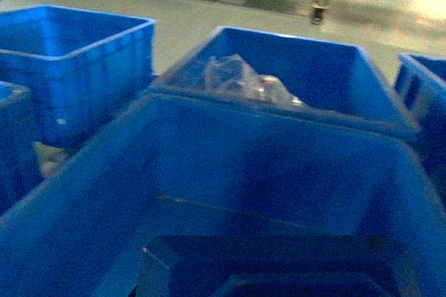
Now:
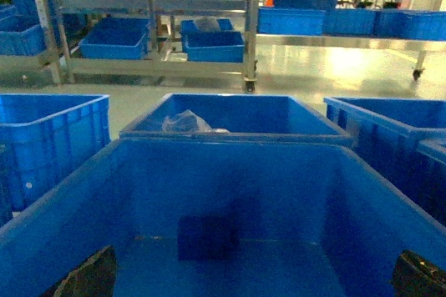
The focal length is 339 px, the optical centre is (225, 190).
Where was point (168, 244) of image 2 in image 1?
[190, 210]
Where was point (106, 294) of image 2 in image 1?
on the gripper
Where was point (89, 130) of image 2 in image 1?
[130, 61]
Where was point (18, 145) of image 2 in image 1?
[51, 80]
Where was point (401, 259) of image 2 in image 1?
on the gripper
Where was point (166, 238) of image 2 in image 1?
[190, 203]
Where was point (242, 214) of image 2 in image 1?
[272, 194]
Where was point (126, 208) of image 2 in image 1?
[150, 171]
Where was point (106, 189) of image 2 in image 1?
[127, 156]
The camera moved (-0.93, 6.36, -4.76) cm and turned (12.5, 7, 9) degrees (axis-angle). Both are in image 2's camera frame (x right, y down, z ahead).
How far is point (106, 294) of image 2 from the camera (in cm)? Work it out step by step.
Match in image 1: it moves with the camera, so can't triangulate
Depth ≈ 9.5 cm
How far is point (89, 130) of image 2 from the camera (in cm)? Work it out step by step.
Match in image 1: (130, 61)
Lens distortion: small
Corrected for the turn = (130, 61) rotated by (-12.5, -7, -9) degrees = (76, 155)
Shift in y = 155 - 130 = 25 px
Pixels from centre = 155 - 190 = -35 px
Depth = (focal length · move down - pixels from centre · move ahead) / shift = (339 · 6.36 - (-35) · (-4.76)) / 25 = (2156.04 - 166.6) / 25 = 1989.44 / 25 = 79.6 cm
